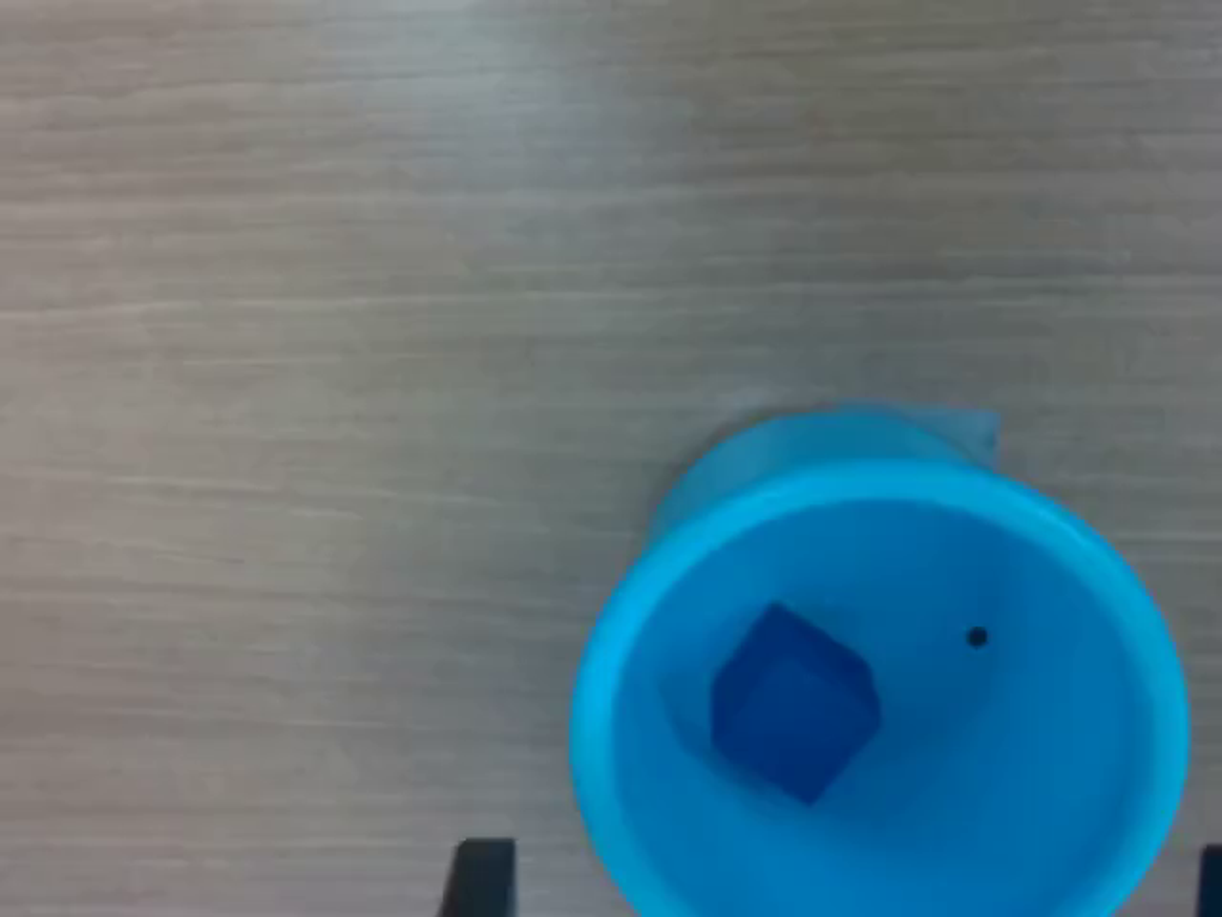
A point further along the ray from the blue cup past the dark blue cube @ column 795, row 702 lies on which side of the dark blue cube @ column 795, row 702, right or left?
Left.
If a tracker's offset is estimated x minus true x (rightward positive), and it put the estimate on the dark blue cube @ column 795, row 702 when the truth was the blue cup, is the offset negative or positive?
Negative.
